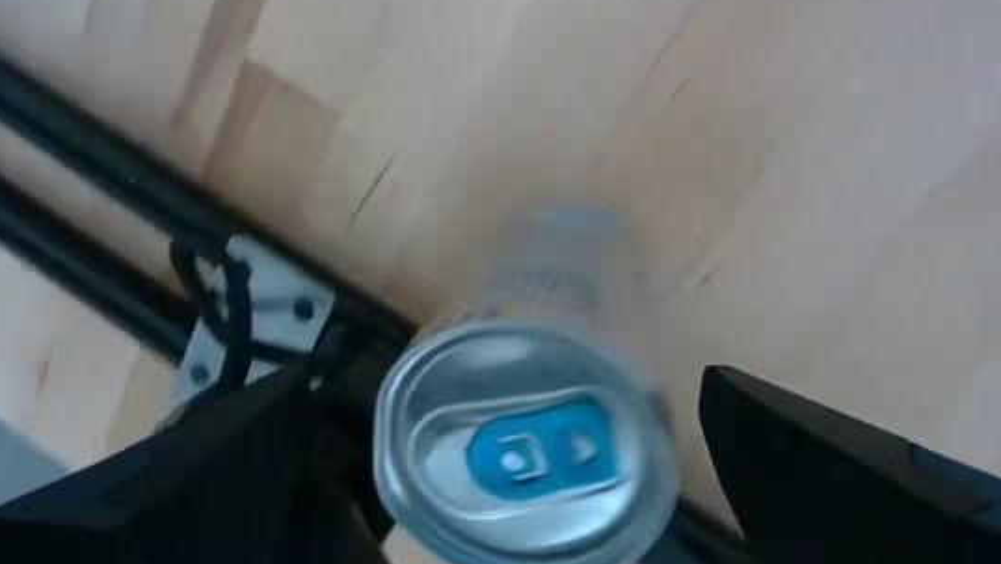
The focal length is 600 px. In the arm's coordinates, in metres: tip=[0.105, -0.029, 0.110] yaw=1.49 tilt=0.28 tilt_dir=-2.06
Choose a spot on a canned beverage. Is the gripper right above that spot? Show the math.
Canned beverage: pixel (525, 462)
Where the gripper would land: (498, 390)
Error right in the picture: about 0.007 m
Error up in the picture: about -0.009 m
Picture right, in the arm's axes = (cos(yaw), sin(yaw)) = (cos(1.49), sin(1.49)) = (0.081, 0.997)
Picture up, in the arm's axes = (-sin(yaw), cos(yaw)) = (-0.997, 0.081)
Move = error right * picture right + error up * picture up = 0.007 * (0.081, 0.997) + (-0.009) * (-0.997, 0.081) = (0.010, 0.006) m
New position = tip + move = (0.105, -0.029) + (0.010, 0.006) = (0.115, -0.023) m
Length of the move = sqrt(0.010^2 + 0.006^2) = 0.012 m
Lined up (within 0.02 m)? 0.012 < 0.02, so yes
